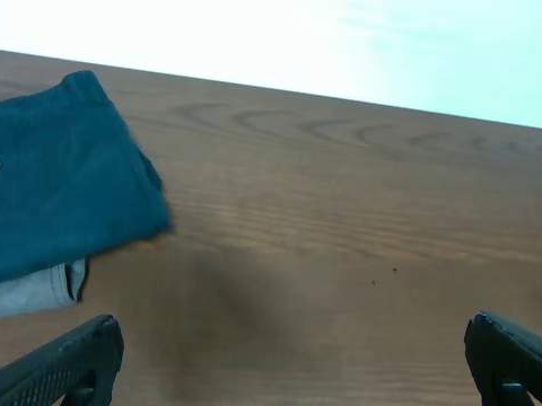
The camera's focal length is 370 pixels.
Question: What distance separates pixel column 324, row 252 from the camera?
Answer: Looks like 17.8 inches.

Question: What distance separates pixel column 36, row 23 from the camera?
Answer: Looks like 22.5 inches.

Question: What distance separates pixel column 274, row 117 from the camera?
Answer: Looks like 24.0 inches.

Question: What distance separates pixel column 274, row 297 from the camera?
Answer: Looks like 15.8 inches.

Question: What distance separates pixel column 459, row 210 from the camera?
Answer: Looks like 21.4 inches.

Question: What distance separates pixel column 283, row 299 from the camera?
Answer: Looks like 15.9 inches.

